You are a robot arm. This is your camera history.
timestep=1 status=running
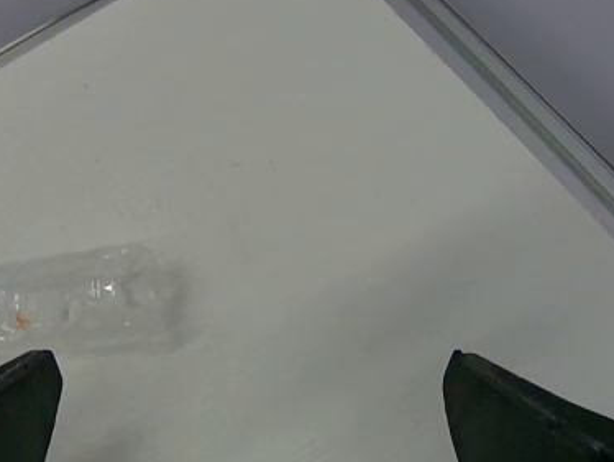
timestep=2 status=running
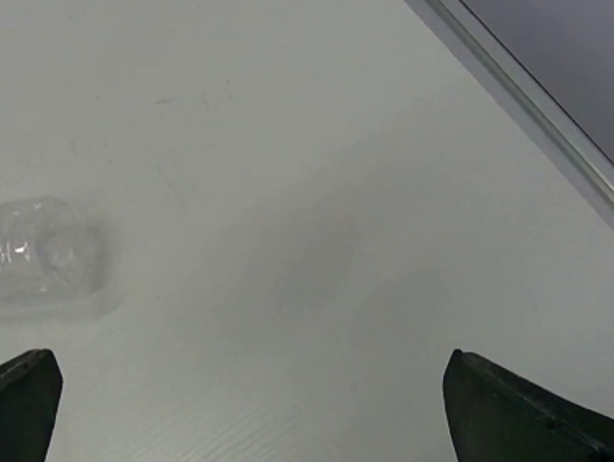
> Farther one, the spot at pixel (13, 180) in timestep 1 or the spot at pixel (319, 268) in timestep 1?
The spot at pixel (13, 180) in timestep 1 is further away.
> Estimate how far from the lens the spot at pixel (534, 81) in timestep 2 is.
The depth is 18.3 inches.
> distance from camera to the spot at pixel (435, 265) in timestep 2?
Roughly 15.1 inches.
